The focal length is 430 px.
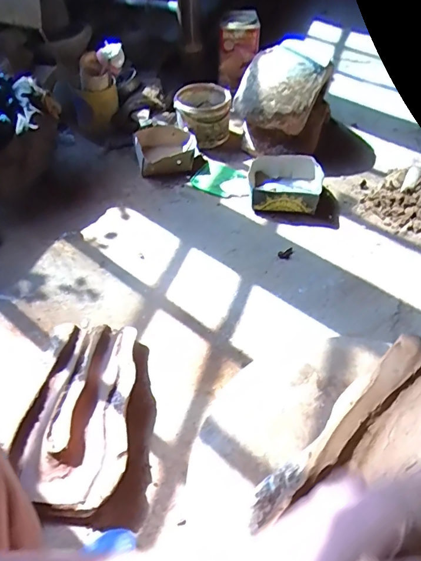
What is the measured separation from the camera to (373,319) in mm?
968

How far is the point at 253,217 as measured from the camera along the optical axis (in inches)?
47.45

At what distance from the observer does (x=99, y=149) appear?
4.581 feet

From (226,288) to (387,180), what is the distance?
0.598 metres

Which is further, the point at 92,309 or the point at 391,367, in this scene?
the point at 92,309

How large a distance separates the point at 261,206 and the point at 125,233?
378mm

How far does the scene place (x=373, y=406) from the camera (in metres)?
0.487

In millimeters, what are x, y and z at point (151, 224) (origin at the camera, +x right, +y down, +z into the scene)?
(-158, -152, 1171)

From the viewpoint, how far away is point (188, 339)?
37.16 inches

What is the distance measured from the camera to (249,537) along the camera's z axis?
1.625ft

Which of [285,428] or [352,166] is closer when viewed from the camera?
[285,428]

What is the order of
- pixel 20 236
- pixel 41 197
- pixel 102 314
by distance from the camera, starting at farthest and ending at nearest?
pixel 41 197
pixel 20 236
pixel 102 314

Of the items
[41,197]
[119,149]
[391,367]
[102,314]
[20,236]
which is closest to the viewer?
[391,367]

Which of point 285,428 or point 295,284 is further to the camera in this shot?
point 295,284

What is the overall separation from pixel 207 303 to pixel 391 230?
54.8 cm

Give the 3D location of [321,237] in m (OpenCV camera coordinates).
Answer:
(0.295, -0.115, 1.151)

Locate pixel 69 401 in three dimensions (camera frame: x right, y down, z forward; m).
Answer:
(-0.257, 0.221, 0.789)

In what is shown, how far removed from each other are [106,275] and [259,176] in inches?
21.28

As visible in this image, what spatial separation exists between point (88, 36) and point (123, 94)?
213 millimetres

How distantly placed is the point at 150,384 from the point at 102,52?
3.022 feet

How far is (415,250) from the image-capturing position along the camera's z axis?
1.113 m

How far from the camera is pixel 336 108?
1.543 metres

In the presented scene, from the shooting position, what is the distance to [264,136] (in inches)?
50.90
